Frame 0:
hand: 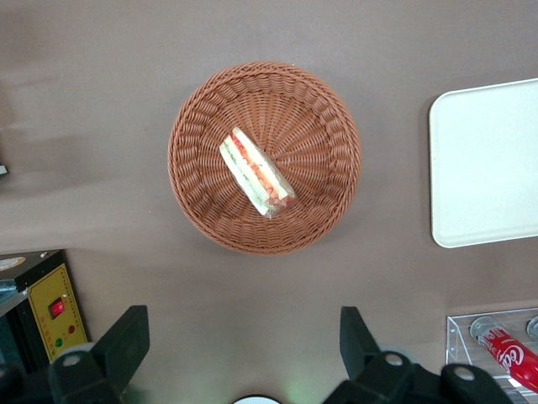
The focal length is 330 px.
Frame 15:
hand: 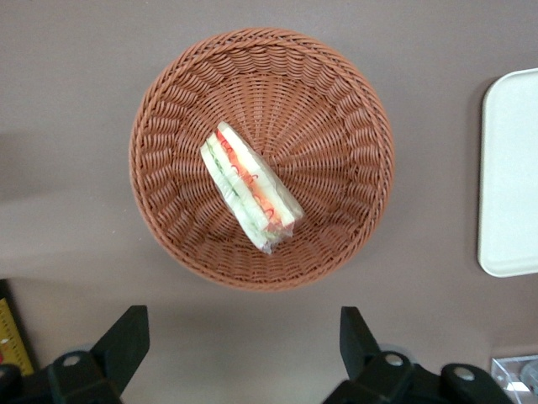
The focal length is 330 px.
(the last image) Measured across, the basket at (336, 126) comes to 287mm.
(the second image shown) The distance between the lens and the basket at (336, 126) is 387mm.
